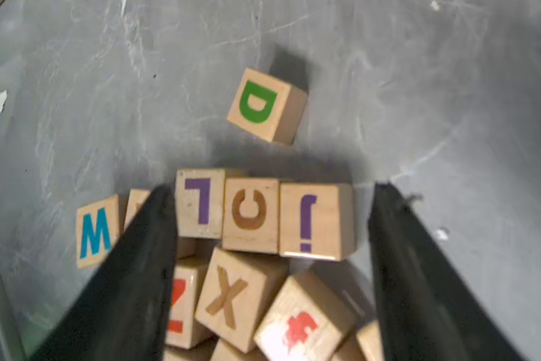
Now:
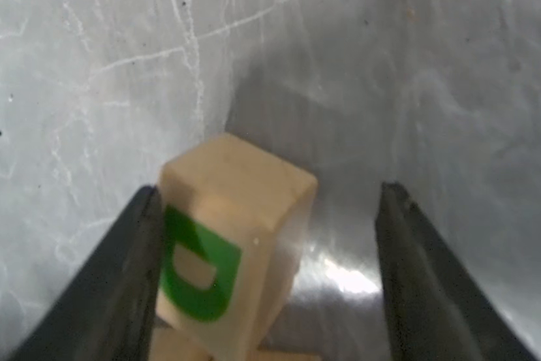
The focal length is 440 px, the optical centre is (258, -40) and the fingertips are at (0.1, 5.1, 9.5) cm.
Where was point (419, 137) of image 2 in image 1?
[352, 78]
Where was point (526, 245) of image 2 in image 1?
[390, 125]
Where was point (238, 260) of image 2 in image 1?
[275, 98]
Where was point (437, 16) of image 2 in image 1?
[364, 27]
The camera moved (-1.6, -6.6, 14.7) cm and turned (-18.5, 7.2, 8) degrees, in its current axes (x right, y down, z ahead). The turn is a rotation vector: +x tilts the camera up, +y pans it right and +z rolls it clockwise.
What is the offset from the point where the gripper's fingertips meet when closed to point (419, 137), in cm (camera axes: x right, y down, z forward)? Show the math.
In image 1: (352, 78)
Lens distortion: small
Corrected for the turn = (352, 78) rotated by (18.5, -7.2, -8) degrees = (298, -77)
Disparity in y = -77 − 137 = -214 px
Pixels from centre = -77 − (-40) = -37 px
Depth = (focal length × move down − pixels from centre × move ahead) ÷ disparity = (440 × (-6.6) − (-37) × 14.7) ÷ (-214) = (-2904 − (-543.9)) ÷ (-214) = -2360.1 ÷ (-214) = 11.0 cm
Right of the camera ≈ 4.0 cm
Down from the camera ≈ 4.1 cm
Offset = (right, down, depth) − fingertips = (4.0, 4.1, 11.0) − (0.1, 5.1, 9.5) = (3.9, -1.0, 1.5) cm
Would the fingertips close on that exact spot? no
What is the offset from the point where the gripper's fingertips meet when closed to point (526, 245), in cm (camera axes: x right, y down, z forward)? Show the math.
In image 1: (390, 125)
Lens distortion: small
Corrected for the turn = (390, 125) rotated by (18.5, -7.2, -8) degrees = (336, -41)
Disparity in y = -41 − 245 = -286 px
Pixels from centre = -41 − (-40) = -1 px
Depth = (focal length × move down − pixels from centre × move ahead) ÷ disparity = (440 × (-6.6) − (-1) × 14.7) ÷ (-286) = (-2904 − (-14.7)) ÷ (-286) = -2889.3 ÷ (-286) = 10.1 cm
Right of the camera ≈ 6.1 cm
Down from the camera ≈ 6.1 cm
Offset = (right, down, depth) − fingertips = (6.1, 6.1, 10.1) − (0.1, 5.1, 9.5) = (6.0, 1.0, 0.6) cm
Would the fingertips close on that exact spot? no
